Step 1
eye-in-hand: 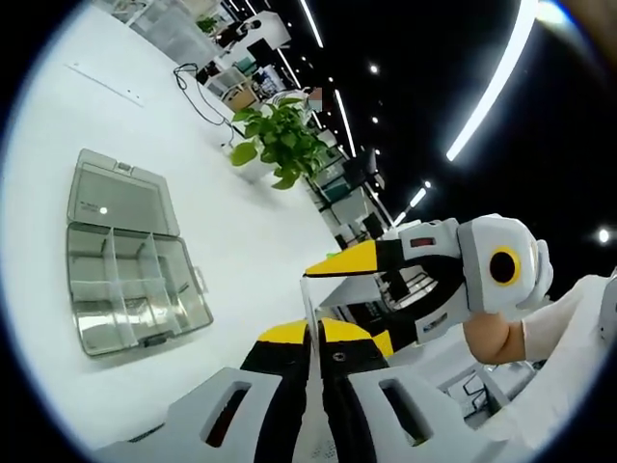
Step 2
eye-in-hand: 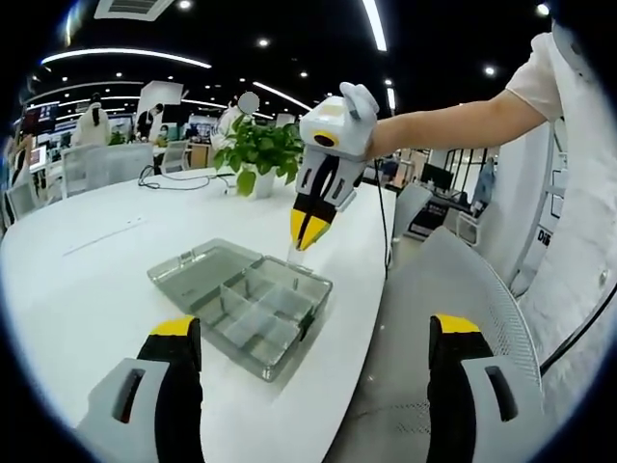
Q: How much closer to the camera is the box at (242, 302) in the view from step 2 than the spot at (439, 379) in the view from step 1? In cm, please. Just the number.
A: 109
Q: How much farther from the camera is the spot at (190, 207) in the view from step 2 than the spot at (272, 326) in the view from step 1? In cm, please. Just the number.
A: 18
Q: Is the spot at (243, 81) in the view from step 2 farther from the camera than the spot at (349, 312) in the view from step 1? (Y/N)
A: Y
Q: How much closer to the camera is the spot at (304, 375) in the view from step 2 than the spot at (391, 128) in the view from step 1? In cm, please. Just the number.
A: 357
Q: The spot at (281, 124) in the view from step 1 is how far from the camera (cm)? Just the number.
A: 58
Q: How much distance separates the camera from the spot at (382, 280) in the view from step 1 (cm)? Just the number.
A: 326
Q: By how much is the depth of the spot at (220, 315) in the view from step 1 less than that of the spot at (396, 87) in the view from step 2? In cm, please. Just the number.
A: 303
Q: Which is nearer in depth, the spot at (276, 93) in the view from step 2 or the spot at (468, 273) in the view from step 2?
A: spot at (468, 273) in the view from step 2
